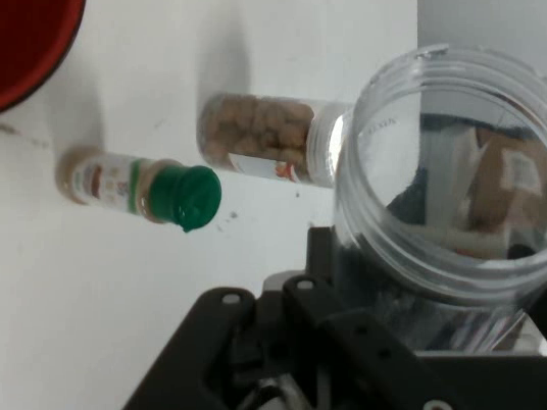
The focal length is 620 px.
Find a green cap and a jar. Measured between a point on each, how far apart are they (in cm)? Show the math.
Green cap: pixel (185, 194), depth ≈ 33.3 cm
Jar: pixel (280, 138), depth ≈ 44.4 cm
Difference across the image ≈ 5.7 cm
Depth difference = 44.4 - 33.3 = 11.1 cm
Total distance = √(difference across the image² + depth difference²) = √(5.7² + 11.1²) = 12.5 cm
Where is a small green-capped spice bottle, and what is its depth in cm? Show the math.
Pixel: (164, 191)
Opposite edges: (133, 213), (144, 159)
Size in pixels = √((144 - 133)² + (213 - 159)²) = 55 px
Real size ≈ 3.2 cm
Depth = focal length × real size / size in pixels = 620 × 3.2 / 55 = 36.1 cm
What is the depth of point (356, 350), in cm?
10.8
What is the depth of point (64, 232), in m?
0.390
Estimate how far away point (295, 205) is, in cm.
61.5
